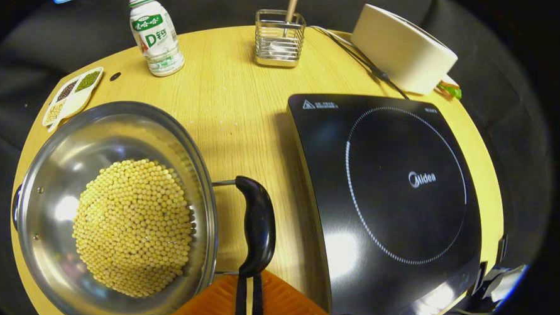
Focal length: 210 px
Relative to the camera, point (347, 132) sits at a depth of 19.3 centimeters.
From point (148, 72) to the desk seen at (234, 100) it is 20.9 centimeters.
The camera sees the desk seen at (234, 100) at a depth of 26.9 centimeters.
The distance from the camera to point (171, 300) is 12.2 centimeters.
